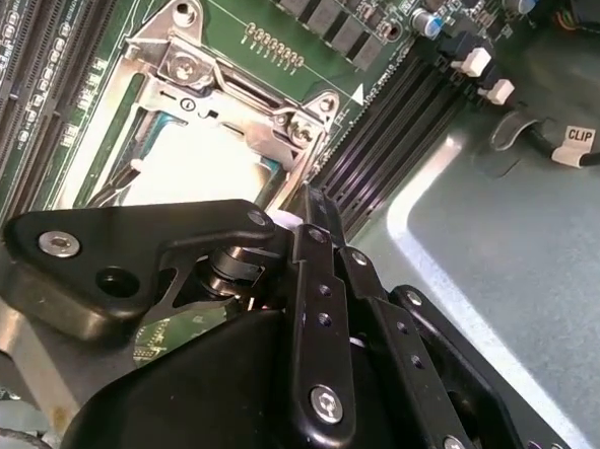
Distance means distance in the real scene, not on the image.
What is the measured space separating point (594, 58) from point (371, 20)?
0.265 ft

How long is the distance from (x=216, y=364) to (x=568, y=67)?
159mm

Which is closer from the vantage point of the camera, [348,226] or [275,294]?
[275,294]

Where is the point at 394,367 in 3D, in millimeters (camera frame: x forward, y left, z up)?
(77, -18, -28)

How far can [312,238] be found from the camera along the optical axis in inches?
4.49

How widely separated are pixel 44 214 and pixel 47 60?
56 millimetres

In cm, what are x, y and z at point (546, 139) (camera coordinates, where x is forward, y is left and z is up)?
(14.8, -9.2, 3.2)

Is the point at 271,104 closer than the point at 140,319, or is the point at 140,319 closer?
the point at 140,319

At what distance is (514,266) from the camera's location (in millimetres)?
148

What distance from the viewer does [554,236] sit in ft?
0.460

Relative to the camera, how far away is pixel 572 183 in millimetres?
140

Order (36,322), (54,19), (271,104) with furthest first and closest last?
(271,104) → (54,19) → (36,322)

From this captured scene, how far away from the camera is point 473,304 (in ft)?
0.507

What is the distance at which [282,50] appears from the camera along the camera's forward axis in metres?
0.125

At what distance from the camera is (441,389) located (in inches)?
3.00

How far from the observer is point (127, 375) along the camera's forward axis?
61mm

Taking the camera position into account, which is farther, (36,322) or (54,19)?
(54,19)

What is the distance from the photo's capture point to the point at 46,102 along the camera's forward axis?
4.33 inches

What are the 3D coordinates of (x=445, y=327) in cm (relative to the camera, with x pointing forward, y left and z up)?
(10.6, -3.8, -2.7)

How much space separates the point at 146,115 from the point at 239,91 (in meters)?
0.029

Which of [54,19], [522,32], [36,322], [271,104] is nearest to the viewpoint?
[36,322]

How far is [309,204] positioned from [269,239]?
37 mm

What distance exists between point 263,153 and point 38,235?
0.271 ft
